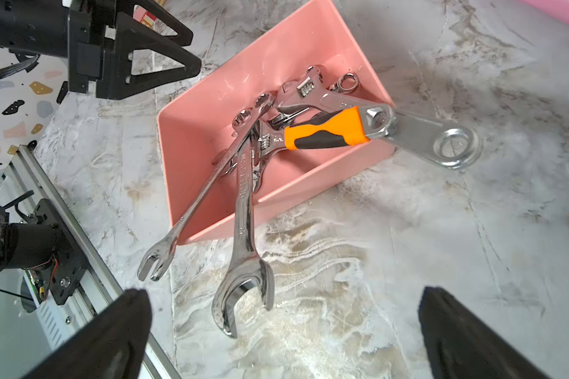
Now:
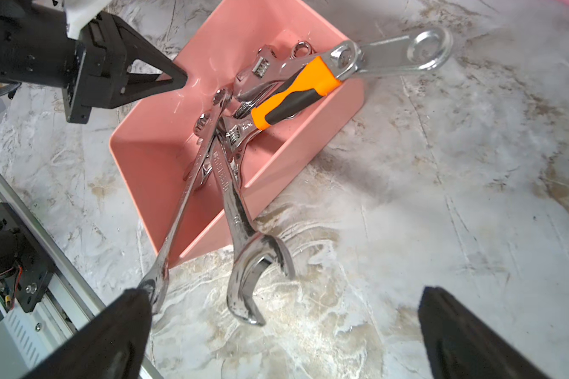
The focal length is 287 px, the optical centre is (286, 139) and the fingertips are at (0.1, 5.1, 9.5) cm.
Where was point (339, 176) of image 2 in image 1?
[368, 196]
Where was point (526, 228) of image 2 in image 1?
[563, 262]
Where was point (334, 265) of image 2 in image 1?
[360, 284]
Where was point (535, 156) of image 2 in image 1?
out of view
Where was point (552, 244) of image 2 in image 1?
out of view
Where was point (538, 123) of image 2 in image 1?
out of view
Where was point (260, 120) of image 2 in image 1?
[290, 142]
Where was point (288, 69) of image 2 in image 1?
[329, 101]
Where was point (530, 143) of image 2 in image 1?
[567, 176]
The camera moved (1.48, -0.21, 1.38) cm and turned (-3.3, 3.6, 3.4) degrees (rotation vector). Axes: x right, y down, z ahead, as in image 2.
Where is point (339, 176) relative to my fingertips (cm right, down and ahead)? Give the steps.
Same point in image 1: (368, 196)
Lens distortion: small
With the camera's turn undone = (368, 196) rotated by (3.3, -3.6, -3.4) degrees = (351, 174)
Shift in x = 351 - 339 = 12 px
Pixels from centre = 351 - 286 = 65 px
Depth = (focal length * move right - pixels from centre * move ahead) / shift = (287 * 1.48 - 65 * 1.38) / 12 = (424.76 - 89.7) / 12 = 335.06 / 12 = 27.9 cm
Right of the camera ≈ 5.2 cm
Down from the camera ≈ 3.4 cm
From the fingertips = (right, down, depth) - fingertips = (5.2, 3.4, 27.9) - (0.1, 5.1, 9.5) = (5.1, -1.7, 18.4) cm
If I closed now, would that point be between the fingertips? no
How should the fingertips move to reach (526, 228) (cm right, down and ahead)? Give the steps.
Same point in image 1: (563, 262)
Lens distortion: small
With the camera's turn undone = (563, 262) rotated by (3.3, -3.6, -3.4) degrees = (531, 222)
Shift in y = 222 - 228 = -6 px, too small to triangulate
Depth ≈ 21.7 cm
Right of the camera ≈ 18.2 cm
Down from the camera ≈ 6.3 cm
From the fingertips = (right, down, depth) - fingertips = (18.2, 6.3, 21.7) - (0.1, 5.1, 9.5) = (18.1, 1.2, 12.2) cm
If I closed now, would that point be between the fingertips? no
